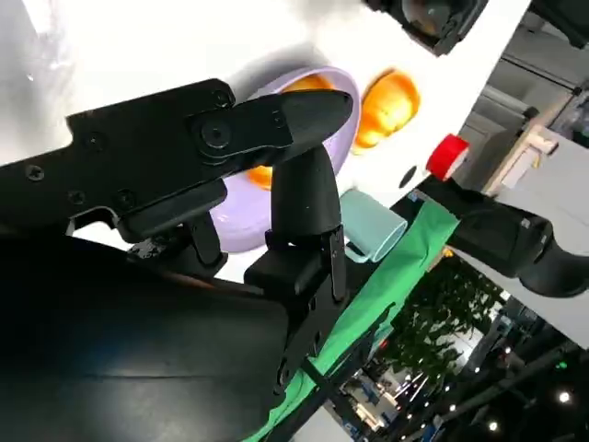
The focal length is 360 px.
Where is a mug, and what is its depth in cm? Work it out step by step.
Pixel: (369, 229)
Endpoints: (353, 243), (380, 203)
Span in the image = √((380 − 353)² + (243 − 203)²) = 48 px
Real span ≈ 7.2 cm
Distance = focal length × real span ÷ span in the image = 360 × 7.2 ÷ 48 = 54.0 cm
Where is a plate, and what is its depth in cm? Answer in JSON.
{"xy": [235, 229], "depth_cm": 35.9}
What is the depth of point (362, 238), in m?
0.528
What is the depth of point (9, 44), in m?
0.153
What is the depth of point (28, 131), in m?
0.178
